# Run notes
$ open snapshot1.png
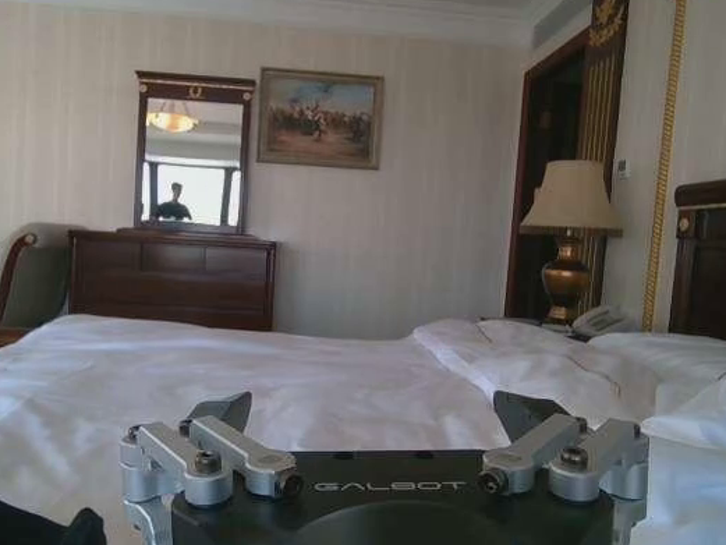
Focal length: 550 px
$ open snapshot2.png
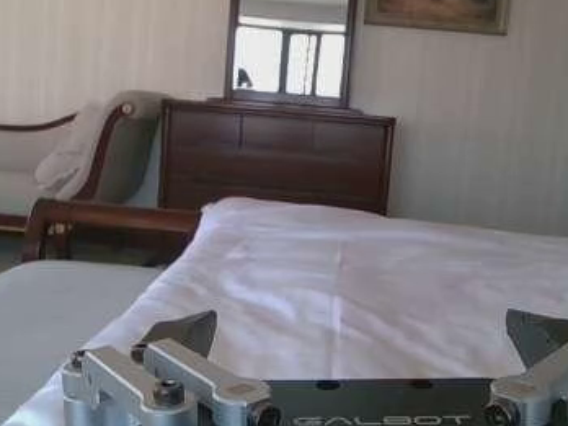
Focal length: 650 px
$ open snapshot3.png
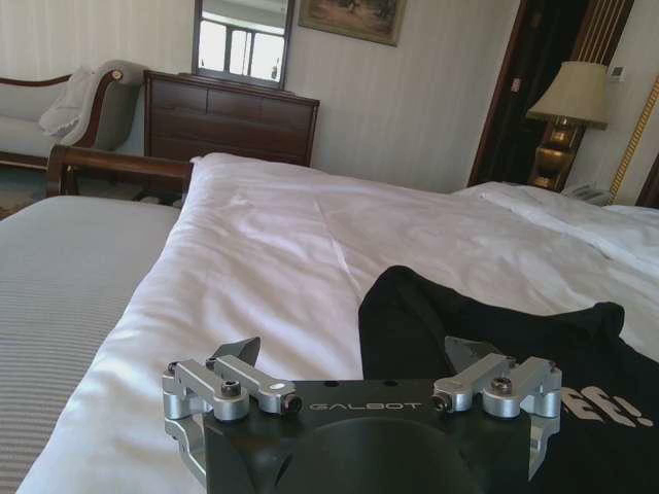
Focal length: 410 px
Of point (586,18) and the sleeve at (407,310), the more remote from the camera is point (586,18).
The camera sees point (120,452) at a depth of 0.28 m.
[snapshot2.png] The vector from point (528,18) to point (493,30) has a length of 0.20 m.
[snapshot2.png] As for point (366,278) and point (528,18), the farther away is point (528,18).
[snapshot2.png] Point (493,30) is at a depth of 3.47 m.
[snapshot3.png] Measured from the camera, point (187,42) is 2.98 m away.
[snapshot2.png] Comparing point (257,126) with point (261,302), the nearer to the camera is point (261,302).
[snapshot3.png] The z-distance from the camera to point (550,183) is 2.44 m.
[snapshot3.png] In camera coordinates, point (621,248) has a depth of 1.07 m.
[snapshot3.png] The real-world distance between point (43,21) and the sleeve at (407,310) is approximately 3.52 m.
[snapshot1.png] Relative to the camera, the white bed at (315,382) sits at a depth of 1.07 m.
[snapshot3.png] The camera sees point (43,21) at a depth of 2.79 m.
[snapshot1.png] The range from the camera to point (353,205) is 3.65 m.
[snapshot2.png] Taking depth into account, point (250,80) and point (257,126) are 0.52 m apart.
